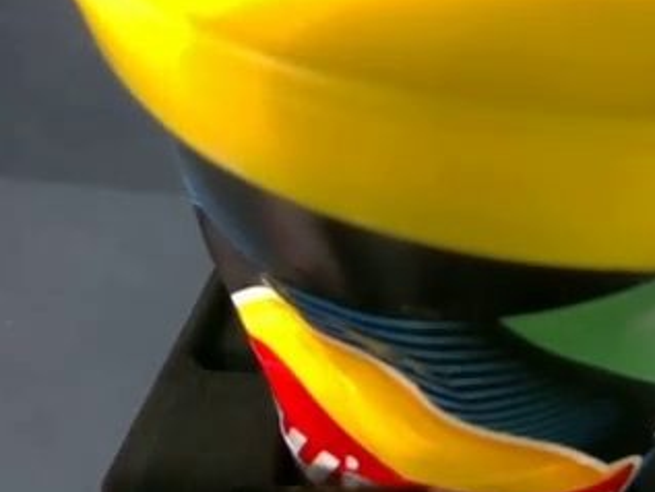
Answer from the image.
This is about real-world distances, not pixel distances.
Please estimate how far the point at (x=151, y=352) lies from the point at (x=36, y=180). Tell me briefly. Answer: 100 mm or so.
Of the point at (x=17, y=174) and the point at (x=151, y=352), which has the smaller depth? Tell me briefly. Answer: the point at (x=151, y=352)
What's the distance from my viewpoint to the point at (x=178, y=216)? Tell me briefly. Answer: The point at (x=178, y=216) sits about 284 mm away.
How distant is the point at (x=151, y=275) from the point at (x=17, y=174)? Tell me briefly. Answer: Roughly 82 mm in a straight line.
